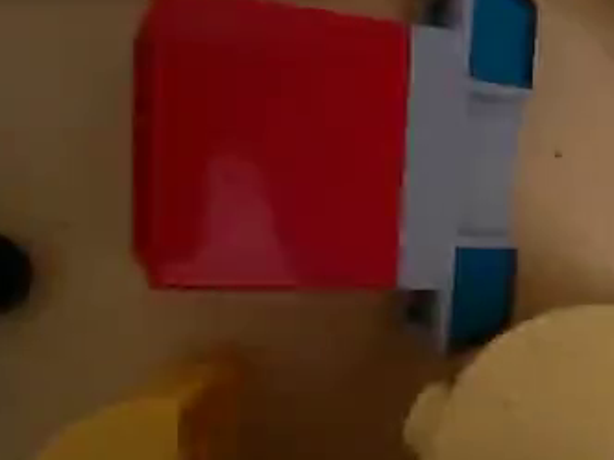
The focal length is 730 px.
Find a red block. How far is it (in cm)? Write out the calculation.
Position in the image: (267, 102)
Endpoints: (265, 287), (273, 3)
Size in pixels = sqrt((273 - 265)**2 + (287 - 3)**2) = 284 px
Real size ~ 3.2 cm
Depth = focal length * real size / size in pixels = 730 * 3.2 / 284 = 8.2 cm
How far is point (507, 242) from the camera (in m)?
0.100
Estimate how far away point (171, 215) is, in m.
0.080
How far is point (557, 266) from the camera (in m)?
0.109
